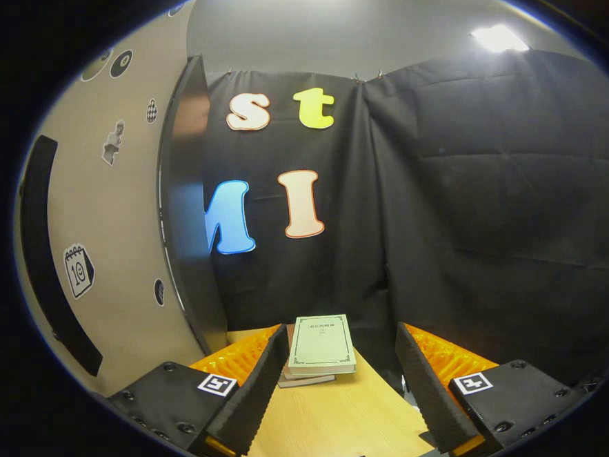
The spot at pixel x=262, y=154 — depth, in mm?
835 millimeters

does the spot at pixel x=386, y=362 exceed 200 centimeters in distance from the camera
nope

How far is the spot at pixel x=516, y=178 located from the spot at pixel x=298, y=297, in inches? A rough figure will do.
36 inches

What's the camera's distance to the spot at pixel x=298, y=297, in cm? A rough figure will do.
85 centimeters

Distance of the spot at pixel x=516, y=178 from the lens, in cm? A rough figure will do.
39 centimeters

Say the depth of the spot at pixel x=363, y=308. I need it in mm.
873 millimeters

